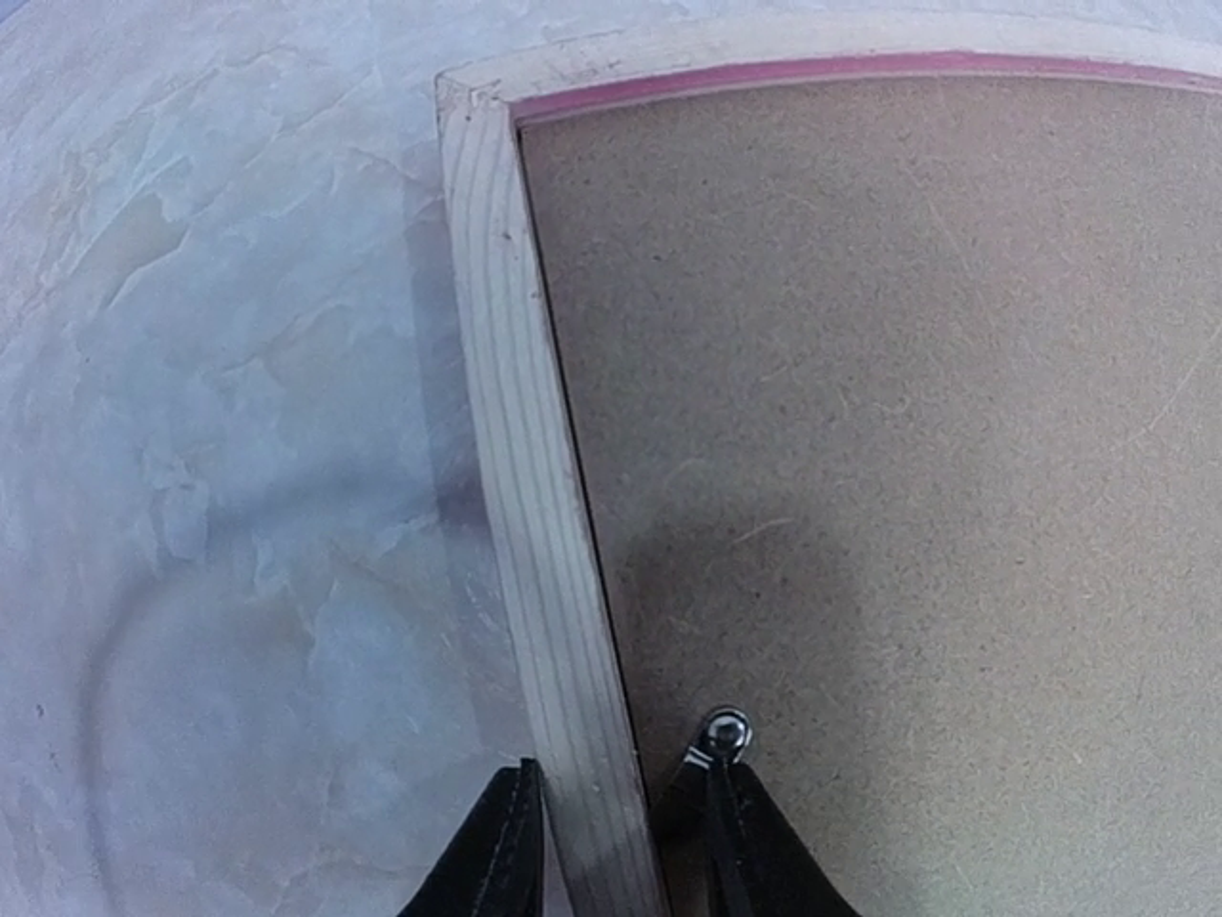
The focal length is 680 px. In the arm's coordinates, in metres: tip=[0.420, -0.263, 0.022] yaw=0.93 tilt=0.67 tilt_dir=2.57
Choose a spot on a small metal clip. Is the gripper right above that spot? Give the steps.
Small metal clip: at (722, 734)
Where the gripper would land: (621, 790)
Error right in the picture ~ 0.016 m
Error up in the picture ~ 0.007 m
Picture right, in the arm's axes = (cos(yaw), sin(yaw)) = (cos(0.93), sin(0.93)) = (0.598, 0.802)
Picture up, in the arm's axes = (-sin(yaw), cos(yaw)) = (-0.802, 0.598)
Move = error right * picture right + error up * picture up = 0.016 * (0.598, 0.802) + 0.007 * (-0.802, 0.598) = (0.004, 0.017) m
Target = tip + move = (0.420, -0.263) + (0.004, 0.017) = (0.424, -0.246) m
Length of the move = sqrt(0.004**2 + 0.017**2) = 0.017 m
Lined up (within 0.02 m)? 0.017 < 0.02, so yes
